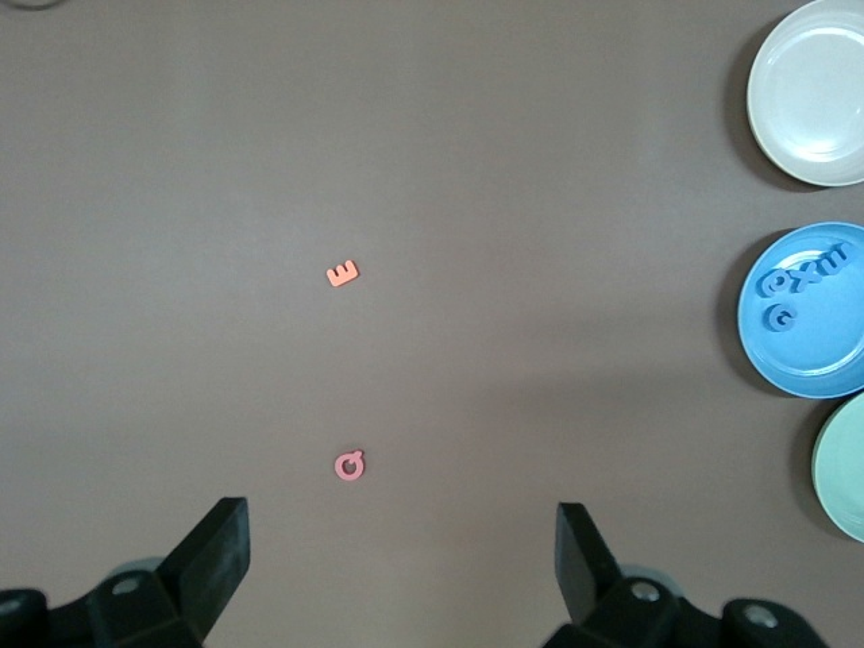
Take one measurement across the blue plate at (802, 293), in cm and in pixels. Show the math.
Real size: about 18.8 cm
Edges: (801, 228), (801, 394)
Apparent size = 394 - 228 = 166 px
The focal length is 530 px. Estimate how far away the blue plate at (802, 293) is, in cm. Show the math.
Depth = focal length * real size / apparent size = 530 * 18.8 / 166 = 60.0 cm
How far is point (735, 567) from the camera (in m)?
0.633
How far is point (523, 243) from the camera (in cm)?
59.8
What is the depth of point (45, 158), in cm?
58.7
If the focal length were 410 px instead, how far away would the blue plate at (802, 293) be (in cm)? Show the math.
Depth = focal length * real size / apparent size = 410 * 18.8 / 166 = 46.4 cm
